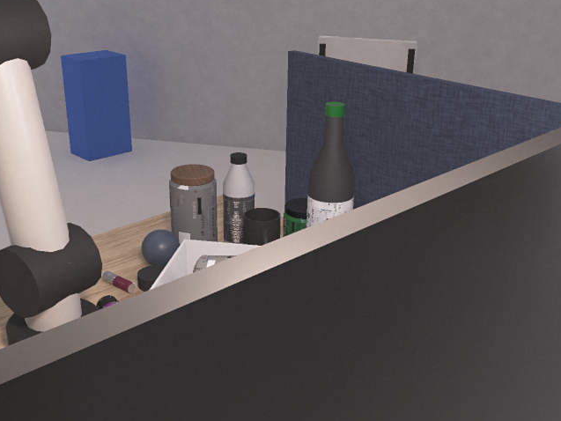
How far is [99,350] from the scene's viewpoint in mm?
261

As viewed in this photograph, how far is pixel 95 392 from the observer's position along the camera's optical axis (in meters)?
0.266

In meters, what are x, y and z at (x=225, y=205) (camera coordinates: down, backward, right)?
(-0.009, -1.284, -0.101)

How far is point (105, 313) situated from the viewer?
0.279 metres

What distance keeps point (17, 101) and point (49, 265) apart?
0.213 metres

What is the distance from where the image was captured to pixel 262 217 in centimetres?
127.7

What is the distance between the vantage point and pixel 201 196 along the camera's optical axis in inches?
48.25

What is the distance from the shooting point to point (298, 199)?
1283 millimetres

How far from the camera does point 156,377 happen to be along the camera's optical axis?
0.286 m

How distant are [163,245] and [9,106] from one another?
39.3 centimetres

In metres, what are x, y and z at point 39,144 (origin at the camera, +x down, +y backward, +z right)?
(-0.085, -0.915, -0.310)

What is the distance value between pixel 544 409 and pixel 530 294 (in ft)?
0.569

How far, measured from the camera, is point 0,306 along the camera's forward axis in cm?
110.6

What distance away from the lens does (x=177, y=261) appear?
3.687ft

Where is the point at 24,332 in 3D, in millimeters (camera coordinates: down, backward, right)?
(168, -974, -352)

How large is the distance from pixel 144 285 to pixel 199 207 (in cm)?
17.1

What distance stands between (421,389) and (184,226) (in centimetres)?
83.1
